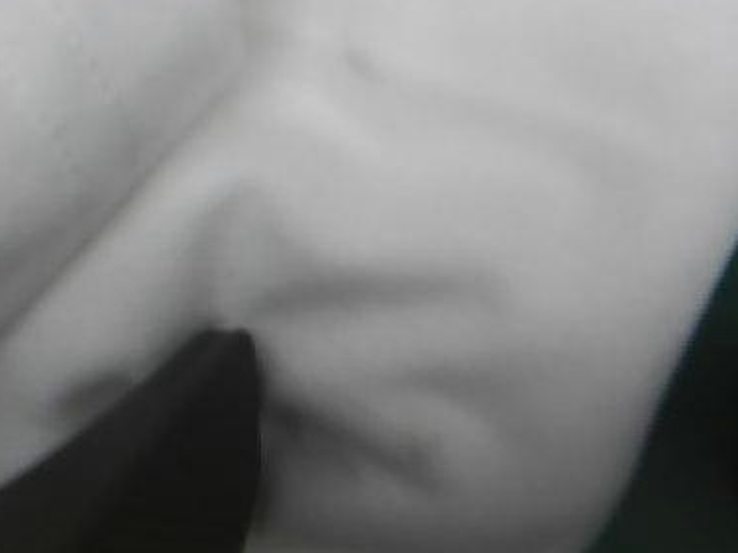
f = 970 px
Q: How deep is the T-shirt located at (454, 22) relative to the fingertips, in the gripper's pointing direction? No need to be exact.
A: 2 cm
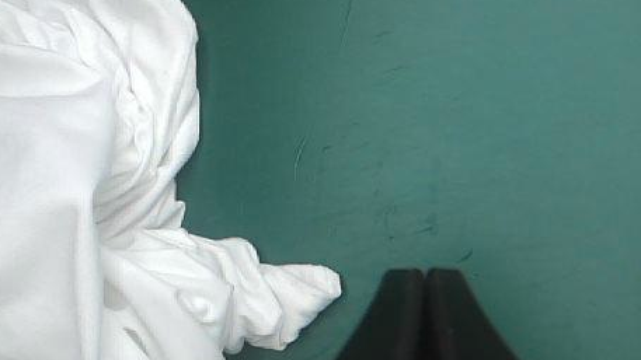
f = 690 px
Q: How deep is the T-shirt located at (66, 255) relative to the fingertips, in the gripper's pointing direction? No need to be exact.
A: 16 cm
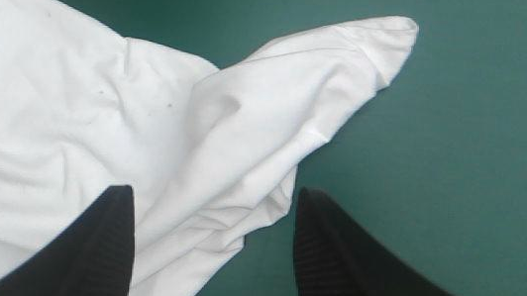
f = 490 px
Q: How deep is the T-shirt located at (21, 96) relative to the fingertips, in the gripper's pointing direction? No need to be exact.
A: 25 cm
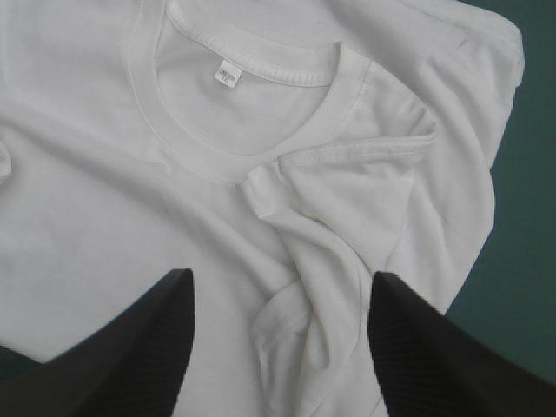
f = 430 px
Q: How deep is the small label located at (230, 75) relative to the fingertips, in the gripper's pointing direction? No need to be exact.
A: 22 cm
